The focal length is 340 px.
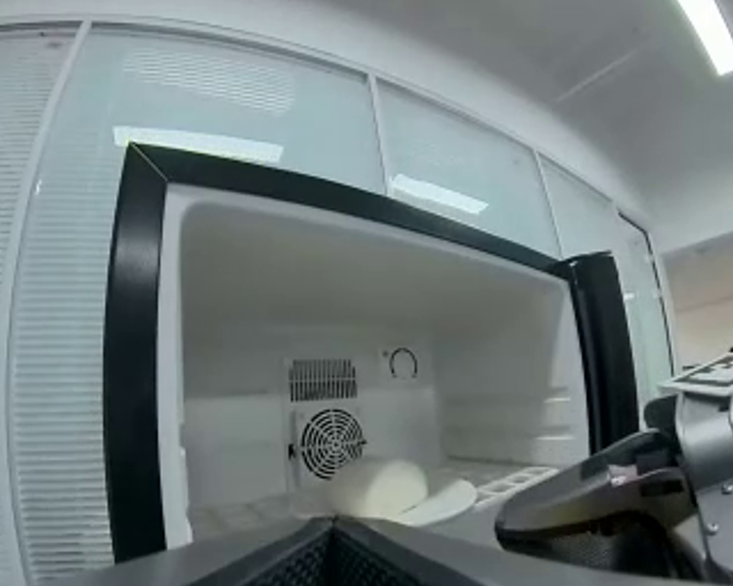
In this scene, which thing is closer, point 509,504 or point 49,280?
point 509,504

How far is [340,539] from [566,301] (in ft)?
1.08

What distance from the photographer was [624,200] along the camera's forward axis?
8.550ft

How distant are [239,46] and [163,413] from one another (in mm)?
1383

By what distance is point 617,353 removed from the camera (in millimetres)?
301

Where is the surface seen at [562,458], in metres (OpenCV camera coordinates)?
(0.201, 0.159, 0.300)

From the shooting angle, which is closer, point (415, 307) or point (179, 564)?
point (179, 564)

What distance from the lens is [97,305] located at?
636 millimetres

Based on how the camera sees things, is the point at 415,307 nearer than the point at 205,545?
No

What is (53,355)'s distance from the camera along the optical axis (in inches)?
21.94

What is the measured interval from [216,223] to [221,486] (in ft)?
0.83

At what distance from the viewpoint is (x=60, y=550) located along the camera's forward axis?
432 millimetres

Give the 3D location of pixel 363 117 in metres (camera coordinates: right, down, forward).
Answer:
(-0.005, -0.643, 1.232)

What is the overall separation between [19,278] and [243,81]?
2.885 feet

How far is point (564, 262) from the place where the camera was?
340 mm

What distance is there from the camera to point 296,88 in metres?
1.13

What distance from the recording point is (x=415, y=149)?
1.32 meters

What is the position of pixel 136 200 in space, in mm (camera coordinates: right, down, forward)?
(-95, -42, 128)

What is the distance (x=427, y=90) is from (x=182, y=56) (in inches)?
39.77

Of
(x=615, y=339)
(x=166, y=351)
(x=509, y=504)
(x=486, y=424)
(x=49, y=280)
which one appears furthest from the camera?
(x=49, y=280)

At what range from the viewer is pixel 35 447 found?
480 mm

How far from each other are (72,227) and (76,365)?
1.069ft

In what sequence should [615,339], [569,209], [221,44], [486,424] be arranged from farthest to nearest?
[569,209] > [221,44] > [486,424] > [615,339]
